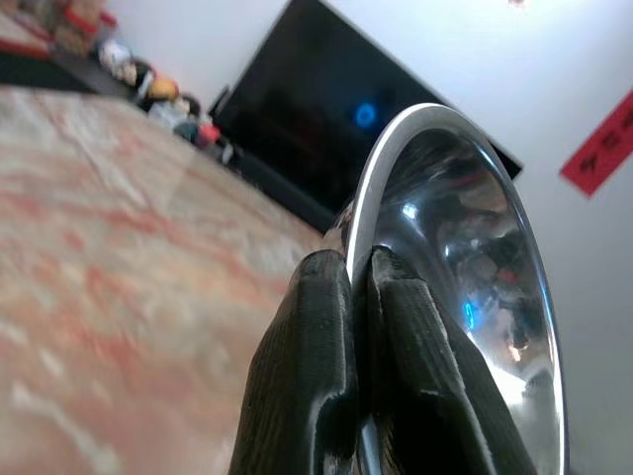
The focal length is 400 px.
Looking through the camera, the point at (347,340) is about 6 centimeters away.
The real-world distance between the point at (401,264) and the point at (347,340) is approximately 3 centimeters.
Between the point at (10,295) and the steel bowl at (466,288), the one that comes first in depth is the steel bowl at (466,288).
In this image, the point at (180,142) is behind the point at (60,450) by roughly 61 centimeters.
